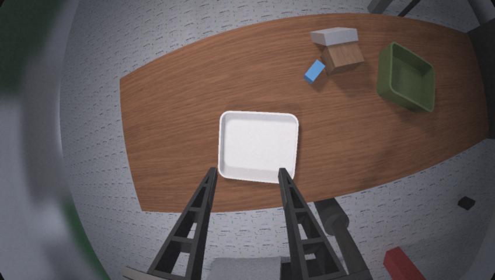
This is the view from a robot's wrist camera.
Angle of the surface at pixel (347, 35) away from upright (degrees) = 57
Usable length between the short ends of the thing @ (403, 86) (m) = 0.201
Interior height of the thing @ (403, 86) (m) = 0.072
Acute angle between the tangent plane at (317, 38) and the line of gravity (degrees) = 0
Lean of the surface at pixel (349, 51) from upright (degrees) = 90
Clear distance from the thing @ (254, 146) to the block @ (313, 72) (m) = 0.112
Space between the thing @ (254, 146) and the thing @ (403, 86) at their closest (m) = 0.292
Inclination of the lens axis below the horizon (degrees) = 79
